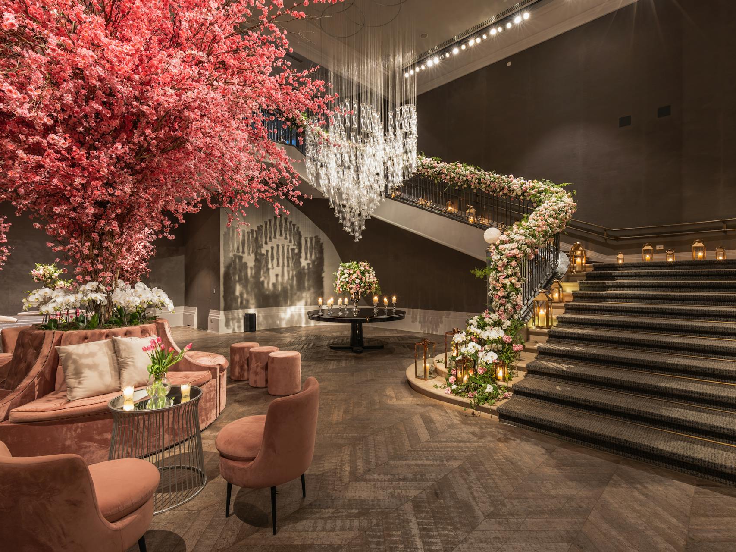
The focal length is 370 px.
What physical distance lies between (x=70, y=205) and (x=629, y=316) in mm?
6039

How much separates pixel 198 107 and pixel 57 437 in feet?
8.52

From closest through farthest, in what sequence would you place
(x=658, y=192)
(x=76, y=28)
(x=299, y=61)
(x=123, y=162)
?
(x=76, y=28) < (x=123, y=162) < (x=658, y=192) < (x=299, y=61)

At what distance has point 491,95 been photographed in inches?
392

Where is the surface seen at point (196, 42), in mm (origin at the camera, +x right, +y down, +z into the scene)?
(-1150, -1562, 2418)

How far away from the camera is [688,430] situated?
3145 millimetres

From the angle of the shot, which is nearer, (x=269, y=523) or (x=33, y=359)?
(x=269, y=523)

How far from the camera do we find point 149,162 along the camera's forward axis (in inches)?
109

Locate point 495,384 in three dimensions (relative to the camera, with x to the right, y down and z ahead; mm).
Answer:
(1424, 1218, 4190)

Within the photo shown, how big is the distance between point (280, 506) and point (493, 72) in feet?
36.0

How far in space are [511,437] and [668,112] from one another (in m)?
7.99

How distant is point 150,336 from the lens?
11.3 ft

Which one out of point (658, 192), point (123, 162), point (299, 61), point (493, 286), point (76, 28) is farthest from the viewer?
point (299, 61)

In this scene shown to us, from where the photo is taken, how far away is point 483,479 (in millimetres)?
2687

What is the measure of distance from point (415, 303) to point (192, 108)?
26.8 ft

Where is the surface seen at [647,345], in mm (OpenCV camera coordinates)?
(3101, 775, 4195)

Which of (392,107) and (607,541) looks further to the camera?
(392,107)

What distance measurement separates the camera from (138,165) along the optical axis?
9.02 feet

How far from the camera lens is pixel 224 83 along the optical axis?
2.52m

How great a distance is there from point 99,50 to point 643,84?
9.81 metres

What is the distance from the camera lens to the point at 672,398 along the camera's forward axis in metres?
3.50

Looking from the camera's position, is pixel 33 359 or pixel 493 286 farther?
pixel 493 286

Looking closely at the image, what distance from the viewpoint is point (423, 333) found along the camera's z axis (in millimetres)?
9611
